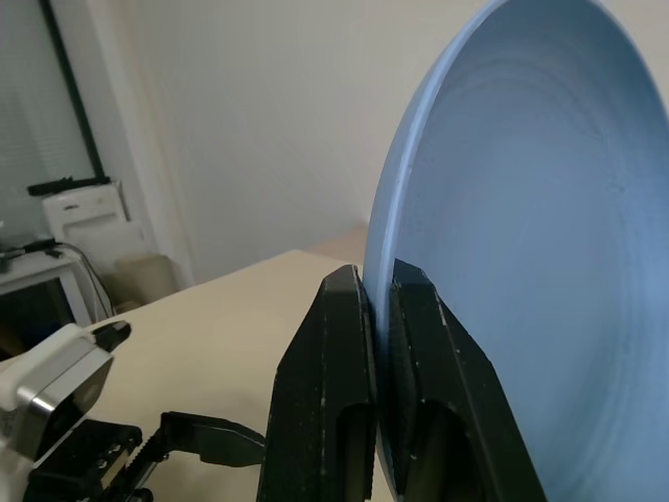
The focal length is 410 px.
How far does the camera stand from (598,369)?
17.2cm

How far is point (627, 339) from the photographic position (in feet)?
0.575

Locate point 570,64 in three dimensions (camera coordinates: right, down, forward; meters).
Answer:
(0.084, -0.064, 0.142)

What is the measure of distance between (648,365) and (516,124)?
120 millimetres

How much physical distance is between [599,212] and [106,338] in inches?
9.62

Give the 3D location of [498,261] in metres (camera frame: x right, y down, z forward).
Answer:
(0.057, 0.004, 0.139)

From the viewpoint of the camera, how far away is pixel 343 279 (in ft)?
0.252

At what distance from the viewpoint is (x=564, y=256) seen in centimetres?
16.3

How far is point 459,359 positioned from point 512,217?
0.309ft

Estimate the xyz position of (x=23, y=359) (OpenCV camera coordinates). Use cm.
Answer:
(-12.7, 4.6, 16.9)

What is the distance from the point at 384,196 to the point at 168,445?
219 millimetres

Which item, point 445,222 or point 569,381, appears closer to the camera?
point 445,222

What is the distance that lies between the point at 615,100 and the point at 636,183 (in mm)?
41

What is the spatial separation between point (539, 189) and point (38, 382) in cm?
21.1

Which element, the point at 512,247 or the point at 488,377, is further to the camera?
the point at 512,247

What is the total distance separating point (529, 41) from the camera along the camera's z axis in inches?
4.97

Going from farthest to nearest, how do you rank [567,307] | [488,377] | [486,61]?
[567,307] → [486,61] → [488,377]

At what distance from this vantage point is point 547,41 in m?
0.131

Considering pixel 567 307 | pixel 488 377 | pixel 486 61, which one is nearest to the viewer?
pixel 488 377

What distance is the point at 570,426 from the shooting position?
162 millimetres

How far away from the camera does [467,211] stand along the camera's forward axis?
0.128m

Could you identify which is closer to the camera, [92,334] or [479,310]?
[479,310]

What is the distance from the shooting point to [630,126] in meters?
0.170
